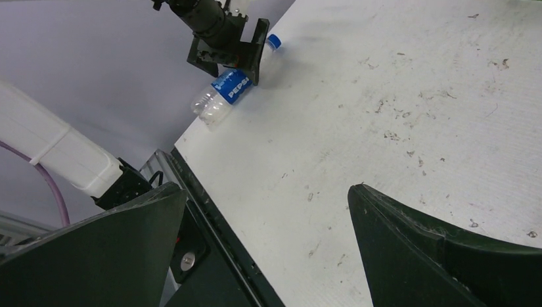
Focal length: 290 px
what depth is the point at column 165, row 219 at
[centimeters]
12.4 cm or so.

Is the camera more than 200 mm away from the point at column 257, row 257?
yes

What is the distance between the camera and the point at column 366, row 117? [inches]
Looks like 14.8 in.

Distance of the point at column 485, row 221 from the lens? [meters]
I'd estimate 0.238 m.

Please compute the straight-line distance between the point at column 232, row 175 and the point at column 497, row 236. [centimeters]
roughly 36.1 cm

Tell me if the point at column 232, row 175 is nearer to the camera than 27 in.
yes

